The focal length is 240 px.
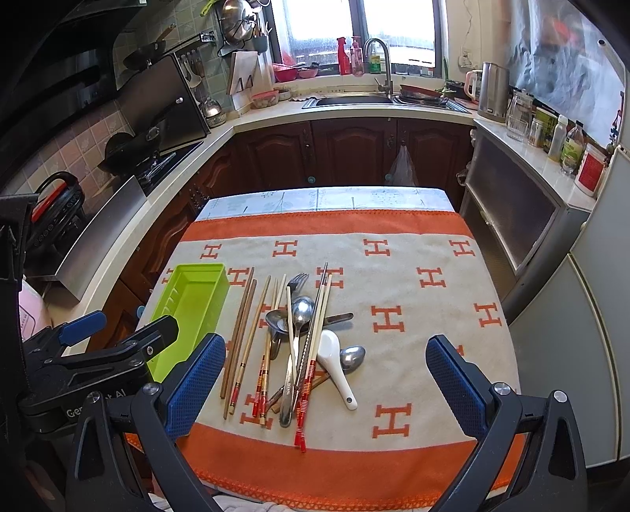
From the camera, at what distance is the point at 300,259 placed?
1.456ft

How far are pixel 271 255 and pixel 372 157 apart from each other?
0.775 m

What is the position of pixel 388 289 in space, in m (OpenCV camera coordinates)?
(0.101, 0.030, 0.383)

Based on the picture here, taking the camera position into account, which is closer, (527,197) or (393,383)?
(393,383)

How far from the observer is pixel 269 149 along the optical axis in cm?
98.2

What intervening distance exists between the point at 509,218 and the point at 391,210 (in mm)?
524

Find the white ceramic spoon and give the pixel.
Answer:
(335, 363)

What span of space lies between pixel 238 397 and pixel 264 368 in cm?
5.9

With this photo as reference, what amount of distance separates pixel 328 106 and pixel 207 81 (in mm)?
642

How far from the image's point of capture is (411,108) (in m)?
0.795

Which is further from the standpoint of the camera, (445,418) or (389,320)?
(389,320)

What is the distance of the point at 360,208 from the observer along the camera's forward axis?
1.754ft

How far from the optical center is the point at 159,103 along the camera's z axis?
0.658 meters

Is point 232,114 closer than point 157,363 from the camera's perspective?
No

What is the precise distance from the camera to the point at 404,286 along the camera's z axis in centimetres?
38.2

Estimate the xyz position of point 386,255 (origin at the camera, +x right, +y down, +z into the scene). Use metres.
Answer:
(0.110, -0.028, 0.430)

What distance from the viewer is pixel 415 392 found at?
0.897ft

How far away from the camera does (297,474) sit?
21.8cm
